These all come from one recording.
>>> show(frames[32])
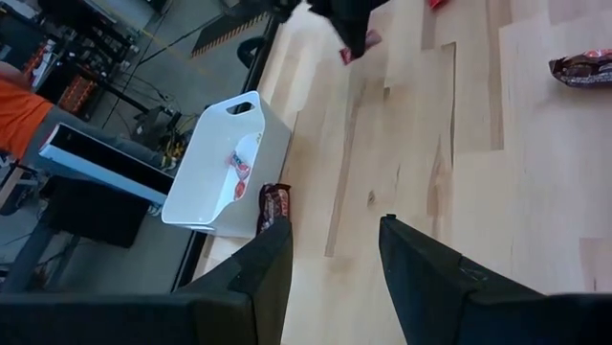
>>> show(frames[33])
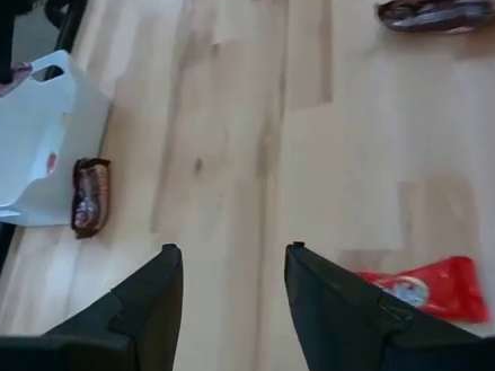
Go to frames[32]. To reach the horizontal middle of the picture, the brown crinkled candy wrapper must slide left.
